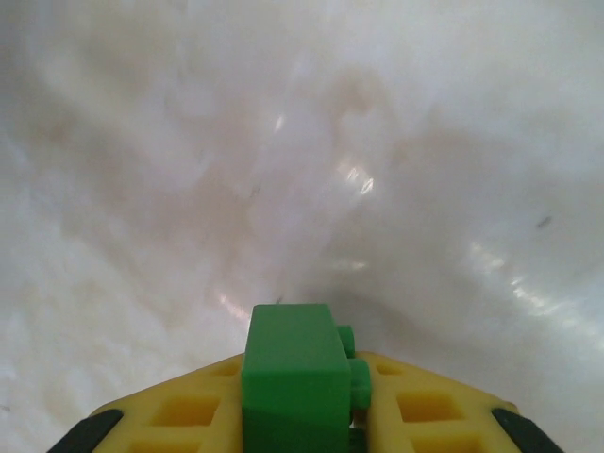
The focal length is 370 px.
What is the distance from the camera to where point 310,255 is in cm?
11.6

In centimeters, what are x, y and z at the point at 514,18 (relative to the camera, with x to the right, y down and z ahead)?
(5.4, -5.4, 9.4)

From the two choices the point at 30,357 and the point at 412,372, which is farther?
the point at 30,357

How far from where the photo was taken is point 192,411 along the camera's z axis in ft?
0.232

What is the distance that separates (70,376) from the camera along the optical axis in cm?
14.8

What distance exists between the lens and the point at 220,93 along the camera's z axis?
119 millimetres

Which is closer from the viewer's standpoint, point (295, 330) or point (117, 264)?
point (295, 330)

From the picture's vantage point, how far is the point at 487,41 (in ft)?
0.316

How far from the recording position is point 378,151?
107 millimetres

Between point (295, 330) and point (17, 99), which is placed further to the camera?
point (17, 99)

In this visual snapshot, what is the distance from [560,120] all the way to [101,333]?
0.542 ft

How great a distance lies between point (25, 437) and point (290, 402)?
160 millimetres

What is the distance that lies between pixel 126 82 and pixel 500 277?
0.135 metres

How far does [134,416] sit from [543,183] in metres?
0.106

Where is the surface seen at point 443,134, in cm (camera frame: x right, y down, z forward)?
(3.9, -2.6, 10.2)

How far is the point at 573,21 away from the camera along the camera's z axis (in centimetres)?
9.1

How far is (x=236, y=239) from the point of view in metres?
0.122

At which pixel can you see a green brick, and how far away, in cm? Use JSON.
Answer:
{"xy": [293, 376], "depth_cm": 6.5}
